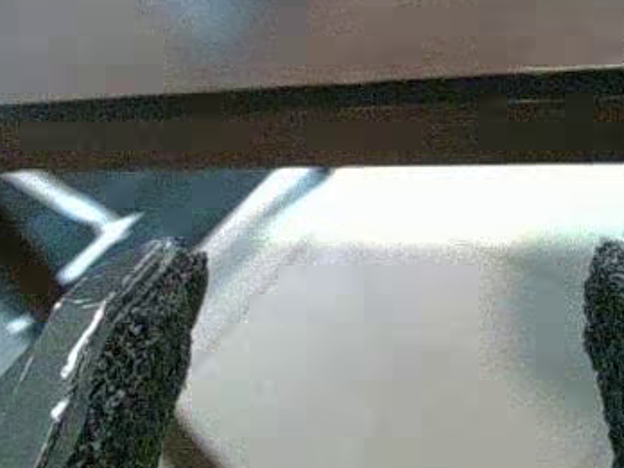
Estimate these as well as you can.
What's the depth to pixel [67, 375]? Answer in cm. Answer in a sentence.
Seen from the camera, pixel [67, 375] lies at a depth of 7.7 centimeters.
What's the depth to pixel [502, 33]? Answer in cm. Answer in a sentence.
Seen from the camera, pixel [502, 33] lies at a depth of 31.3 centimeters.
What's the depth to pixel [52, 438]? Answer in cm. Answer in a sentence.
Seen from the camera, pixel [52, 438] lies at a depth of 7.1 centimeters.
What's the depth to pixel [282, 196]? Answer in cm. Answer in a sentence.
Seen from the camera, pixel [282, 196] lies at a depth of 136.0 centimeters.
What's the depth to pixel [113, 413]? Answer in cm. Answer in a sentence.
Seen from the camera, pixel [113, 413] lies at a depth of 7.9 centimeters.
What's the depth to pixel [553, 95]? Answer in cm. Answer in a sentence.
Seen from the camera, pixel [553, 95] lies at a depth of 29.5 centimeters.
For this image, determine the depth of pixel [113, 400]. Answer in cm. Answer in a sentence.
Measured from the camera, pixel [113, 400] is 7.9 centimeters away.
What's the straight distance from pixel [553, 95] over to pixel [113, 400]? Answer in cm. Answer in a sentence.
The estimated distance from pixel [113, 400] to pixel [553, 95] is 25.8 centimeters.
